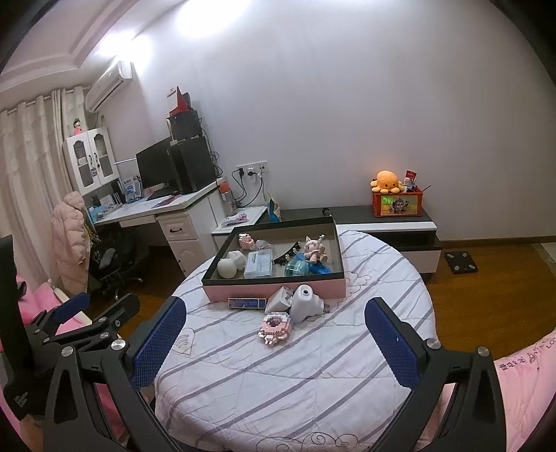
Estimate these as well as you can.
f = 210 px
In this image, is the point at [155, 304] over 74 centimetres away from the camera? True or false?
true
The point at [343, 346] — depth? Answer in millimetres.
281
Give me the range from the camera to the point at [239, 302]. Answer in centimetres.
39.9
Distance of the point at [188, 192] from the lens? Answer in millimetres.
1400
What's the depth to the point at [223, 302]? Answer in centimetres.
42.6
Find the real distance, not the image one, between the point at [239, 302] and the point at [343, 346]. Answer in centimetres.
21.1
